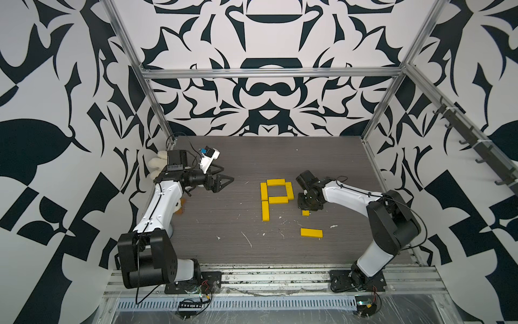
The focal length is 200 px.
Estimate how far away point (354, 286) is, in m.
0.73
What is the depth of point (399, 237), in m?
0.47
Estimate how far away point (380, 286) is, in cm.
74.3
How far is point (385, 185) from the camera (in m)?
1.08
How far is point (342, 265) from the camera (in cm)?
81.2
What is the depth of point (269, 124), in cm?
120.2
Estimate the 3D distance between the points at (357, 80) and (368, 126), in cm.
31.4
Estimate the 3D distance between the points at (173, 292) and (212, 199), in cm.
38.1
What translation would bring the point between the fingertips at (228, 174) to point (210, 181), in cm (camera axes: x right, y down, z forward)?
-5.1, 1.8, -8.6
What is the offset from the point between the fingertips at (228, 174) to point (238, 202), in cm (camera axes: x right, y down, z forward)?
2.3, 14.5, 16.5
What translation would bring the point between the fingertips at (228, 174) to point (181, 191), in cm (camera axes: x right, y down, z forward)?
-10.7, 3.6, -19.4
